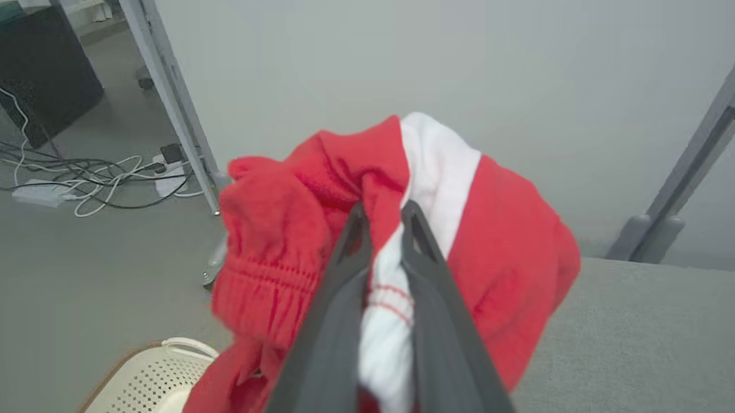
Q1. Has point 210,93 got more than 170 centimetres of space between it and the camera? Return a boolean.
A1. False

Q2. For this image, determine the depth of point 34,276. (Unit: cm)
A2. 102.7 centimetres.

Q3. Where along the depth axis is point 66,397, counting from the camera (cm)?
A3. 76.9 centimetres.

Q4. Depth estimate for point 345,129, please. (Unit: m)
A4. 0.723 metres.

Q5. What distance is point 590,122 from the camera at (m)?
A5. 0.580 metres.

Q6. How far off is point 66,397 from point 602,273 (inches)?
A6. 41.7 inches.

